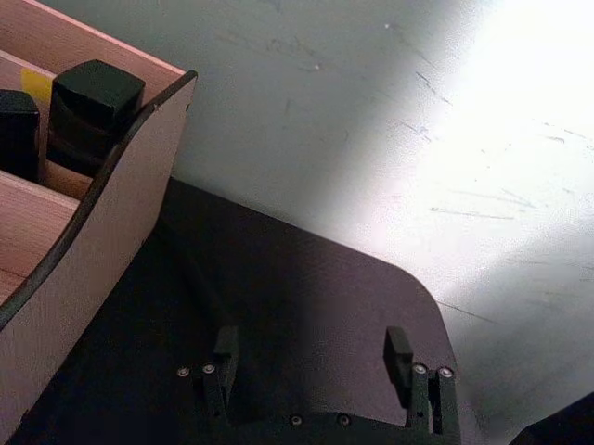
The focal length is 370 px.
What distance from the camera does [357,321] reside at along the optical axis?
0.33m

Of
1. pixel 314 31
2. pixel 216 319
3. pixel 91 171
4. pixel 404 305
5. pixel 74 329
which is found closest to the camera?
pixel 91 171

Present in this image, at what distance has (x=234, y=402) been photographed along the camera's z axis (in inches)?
9.30

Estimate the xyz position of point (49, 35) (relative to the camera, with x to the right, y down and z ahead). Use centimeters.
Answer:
(-15.0, -11.5, 22.1)

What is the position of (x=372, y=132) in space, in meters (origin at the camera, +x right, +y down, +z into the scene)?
(0.073, -0.085, 0.343)

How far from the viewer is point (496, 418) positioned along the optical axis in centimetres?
66.6

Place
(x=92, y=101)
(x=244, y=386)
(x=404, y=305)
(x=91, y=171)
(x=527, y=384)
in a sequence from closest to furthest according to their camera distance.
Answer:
(x=92, y=101) → (x=91, y=171) → (x=244, y=386) → (x=404, y=305) → (x=527, y=384)

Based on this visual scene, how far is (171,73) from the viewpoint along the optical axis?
0.23 metres

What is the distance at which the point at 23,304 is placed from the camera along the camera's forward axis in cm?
12.7

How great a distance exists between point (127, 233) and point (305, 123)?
0.19 meters

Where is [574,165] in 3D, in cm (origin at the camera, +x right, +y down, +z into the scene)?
(27.4, -5.6, 35.4)

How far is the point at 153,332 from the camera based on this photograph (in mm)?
240

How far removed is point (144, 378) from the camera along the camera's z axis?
21.7cm

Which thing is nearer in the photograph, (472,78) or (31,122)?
(31,122)

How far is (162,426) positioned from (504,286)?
424 millimetres

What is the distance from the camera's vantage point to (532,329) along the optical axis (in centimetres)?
50.5

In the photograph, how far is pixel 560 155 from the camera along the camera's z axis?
348 millimetres

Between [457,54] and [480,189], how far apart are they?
0.468ft

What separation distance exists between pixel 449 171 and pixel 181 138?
26.8cm

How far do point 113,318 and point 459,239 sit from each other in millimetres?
358

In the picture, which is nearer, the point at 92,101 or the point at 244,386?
the point at 92,101

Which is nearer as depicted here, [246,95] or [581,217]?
[246,95]

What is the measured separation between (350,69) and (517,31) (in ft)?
0.43
